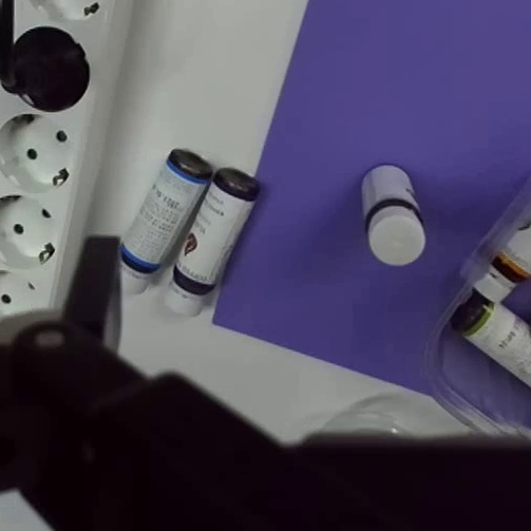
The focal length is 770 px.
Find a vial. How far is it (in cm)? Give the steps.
Position in the image: (397, 239)
Edges: (364, 221), (419, 209)
Span in the image = √((419 - 364)² + (221 - 209)²) = 56 px
True span ≈ 2.4 cm
Depth = focal length × true span / span in the image = 770 × 2.4 / 56 = 33.0 cm
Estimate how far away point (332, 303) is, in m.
0.41
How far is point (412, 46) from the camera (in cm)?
36.5
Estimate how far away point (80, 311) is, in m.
0.13
